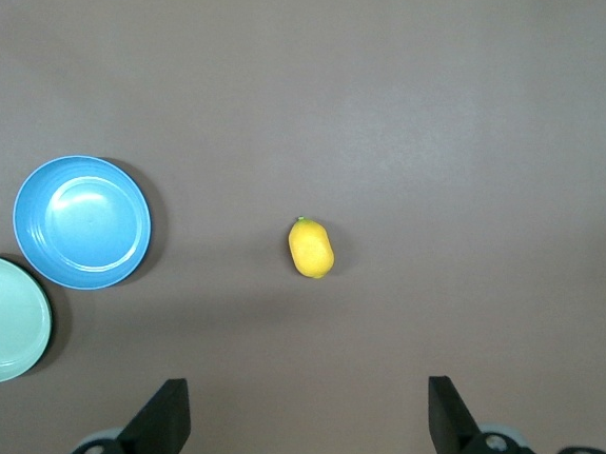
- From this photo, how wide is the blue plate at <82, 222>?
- About 19.5 centimeters
